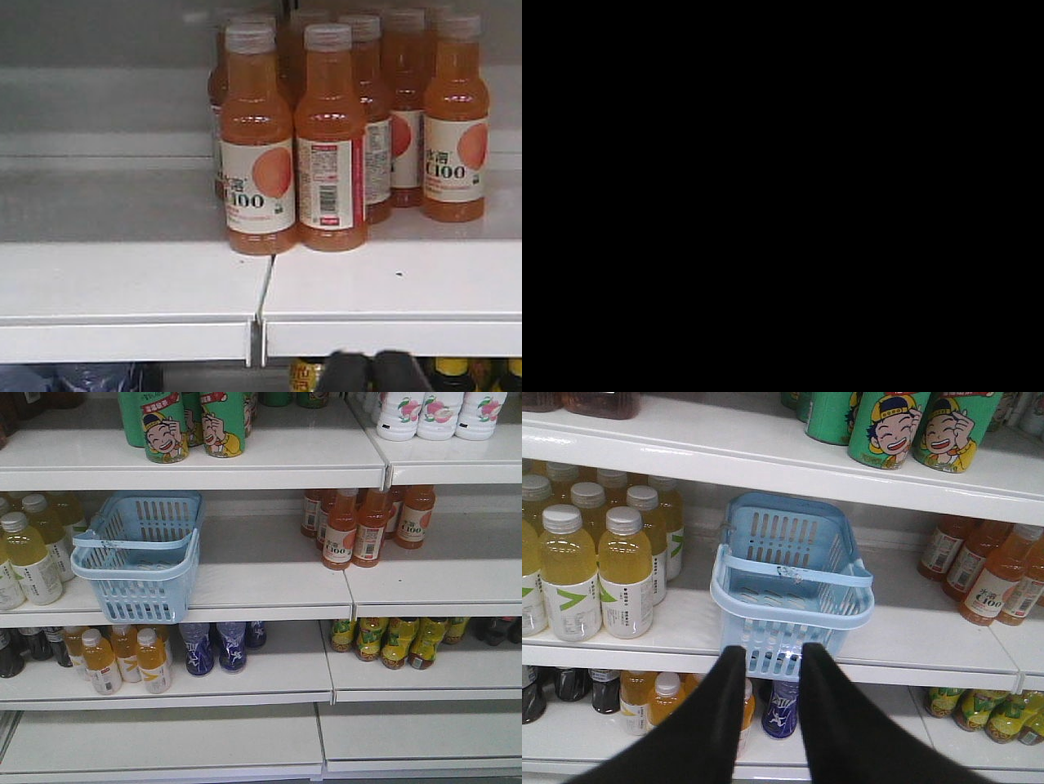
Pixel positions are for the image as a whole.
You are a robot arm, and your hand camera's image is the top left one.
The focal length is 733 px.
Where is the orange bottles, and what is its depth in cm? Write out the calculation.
Position in the image: (331, 141)
Edges: (328, 23), (331, 251)
Size in the image = sqrt((331 - 328)^2 + (251 - 23)^2) = 228 px
Actual size ≈ 20.0 cm
Depth = focal length * actual size / size in the image = 733 * 20.0 / 228 = 64.3 cm
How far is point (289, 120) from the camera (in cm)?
63.2
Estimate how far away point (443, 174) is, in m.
0.711
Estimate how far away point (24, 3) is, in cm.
80.5
